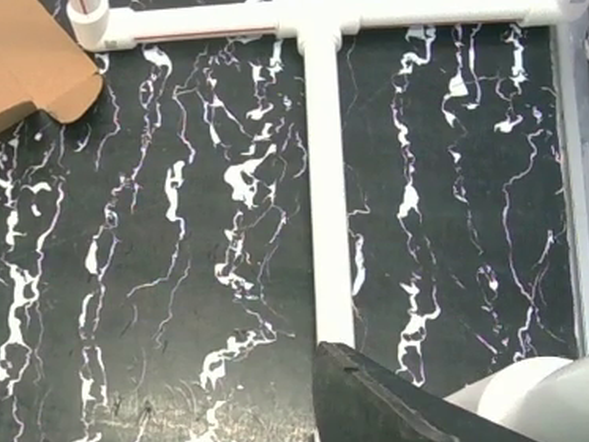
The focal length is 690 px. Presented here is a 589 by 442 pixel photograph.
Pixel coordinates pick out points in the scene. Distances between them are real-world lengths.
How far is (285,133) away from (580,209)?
22.2 centimetres

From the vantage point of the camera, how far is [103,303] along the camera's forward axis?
1.617 feet

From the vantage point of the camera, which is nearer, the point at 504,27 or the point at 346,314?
the point at 346,314

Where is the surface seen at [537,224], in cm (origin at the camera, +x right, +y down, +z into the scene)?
(17.2, 0.5, 54.6)

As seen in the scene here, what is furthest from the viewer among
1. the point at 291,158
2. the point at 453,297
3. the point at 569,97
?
the point at 569,97

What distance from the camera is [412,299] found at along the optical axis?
0.51m

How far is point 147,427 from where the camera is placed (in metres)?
0.46

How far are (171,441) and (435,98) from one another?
338 millimetres

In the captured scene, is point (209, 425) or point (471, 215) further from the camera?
point (471, 215)

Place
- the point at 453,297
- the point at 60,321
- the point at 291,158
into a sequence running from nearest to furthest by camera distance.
the point at 60,321 → the point at 453,297 → the point at 291,158

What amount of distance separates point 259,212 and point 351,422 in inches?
16.25

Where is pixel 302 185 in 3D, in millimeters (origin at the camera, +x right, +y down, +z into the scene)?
(3, -27, 545)

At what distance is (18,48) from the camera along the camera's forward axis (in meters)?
0.58

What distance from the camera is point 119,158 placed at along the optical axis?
54.4 centimetres

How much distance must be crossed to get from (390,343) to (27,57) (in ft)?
1.26

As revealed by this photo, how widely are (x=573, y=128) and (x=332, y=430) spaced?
1.642 ft

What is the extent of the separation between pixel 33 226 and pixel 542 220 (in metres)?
0.38

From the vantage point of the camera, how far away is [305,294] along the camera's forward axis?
509mm

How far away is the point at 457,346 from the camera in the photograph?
19.75 inches

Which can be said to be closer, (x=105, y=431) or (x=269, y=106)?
(x=105, y=431)

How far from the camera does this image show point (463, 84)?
59.2 centimetres

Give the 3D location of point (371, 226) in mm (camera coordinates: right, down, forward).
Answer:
(54, 5, 535)

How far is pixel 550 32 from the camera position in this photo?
618mm
